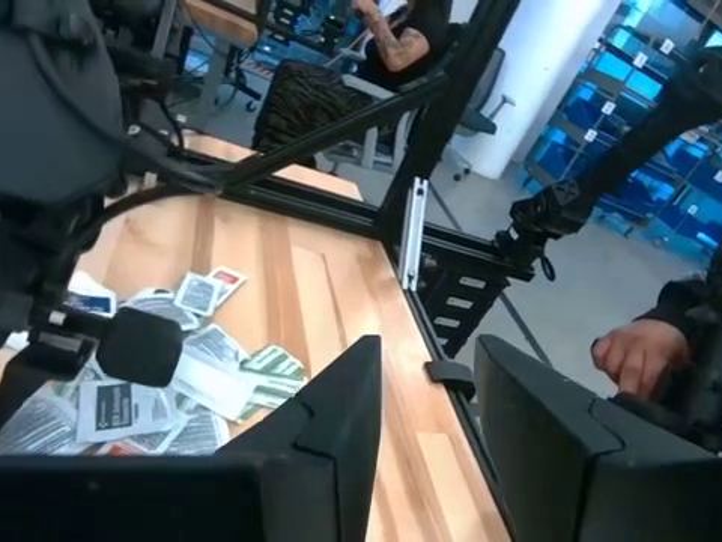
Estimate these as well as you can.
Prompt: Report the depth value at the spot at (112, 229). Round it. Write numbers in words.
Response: forty-eight centimetres

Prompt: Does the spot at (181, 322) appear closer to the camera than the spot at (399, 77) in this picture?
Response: yep

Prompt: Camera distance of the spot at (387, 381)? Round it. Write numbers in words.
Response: forty-five centimetres

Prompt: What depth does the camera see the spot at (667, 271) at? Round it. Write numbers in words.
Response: four hundred sixty centimetres

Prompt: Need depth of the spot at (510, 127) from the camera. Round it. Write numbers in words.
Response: four hundred three centimetres

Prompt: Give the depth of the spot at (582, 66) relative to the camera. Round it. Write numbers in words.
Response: four hundred one centimetres

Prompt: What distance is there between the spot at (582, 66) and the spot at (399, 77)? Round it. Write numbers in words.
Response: two hundred seventy centimetres

